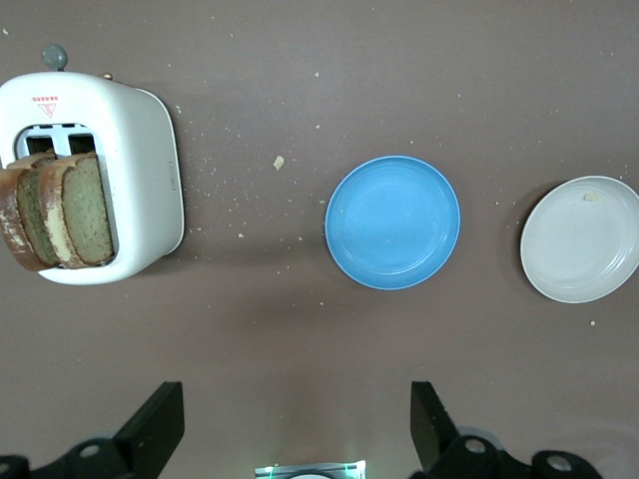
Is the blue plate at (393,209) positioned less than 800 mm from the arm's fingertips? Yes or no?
Yes
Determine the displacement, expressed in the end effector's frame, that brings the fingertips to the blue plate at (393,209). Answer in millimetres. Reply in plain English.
The hand-frame displacement from the fingertips to the blue plate at (393,209) is 116 mm right, 78 mm up and 424 mm forward.
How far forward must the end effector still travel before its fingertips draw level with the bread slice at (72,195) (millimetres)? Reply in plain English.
Only counting the approach direction, the bread slice at (72,195) is forward of the fingertip plane by 196 mm.
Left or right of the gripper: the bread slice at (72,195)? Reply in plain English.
Aligning the TCP with the bread slice at (72,195) requires a shift to the left.
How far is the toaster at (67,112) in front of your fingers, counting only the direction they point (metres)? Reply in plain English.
The axial distance from the jaws to the toaster at (67,112) is 0.23 m.
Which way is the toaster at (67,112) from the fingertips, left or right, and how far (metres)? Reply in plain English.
Centering the tool tip on the toaster at (67,112) calls for a sideways translation of 0.25 m left.
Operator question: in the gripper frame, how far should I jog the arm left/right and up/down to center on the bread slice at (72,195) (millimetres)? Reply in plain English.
In gripper coordinates, pointing the fingers straight at the bread slice at (72,195) calls for a shift of 219 mm left and 90 mm up.
